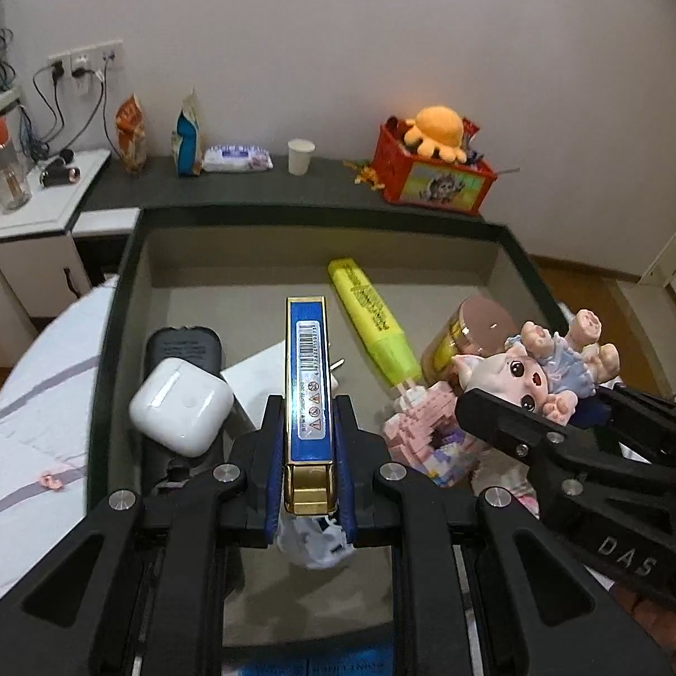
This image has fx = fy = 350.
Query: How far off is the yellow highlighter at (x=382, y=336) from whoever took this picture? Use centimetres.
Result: 20.7
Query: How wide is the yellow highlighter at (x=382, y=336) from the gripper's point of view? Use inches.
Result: 1.0
